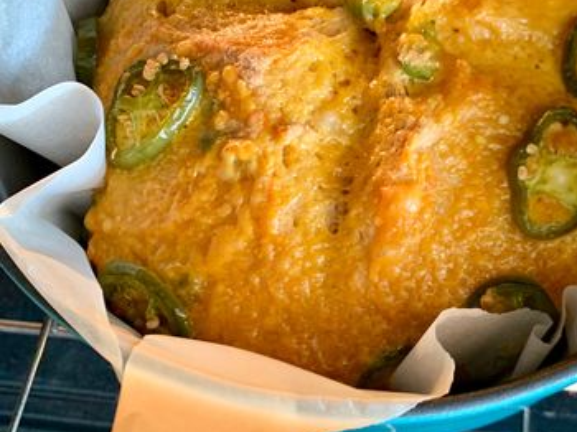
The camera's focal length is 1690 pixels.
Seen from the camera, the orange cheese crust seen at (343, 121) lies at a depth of 23 in.
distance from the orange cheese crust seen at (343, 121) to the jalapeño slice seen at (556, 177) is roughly 3 in
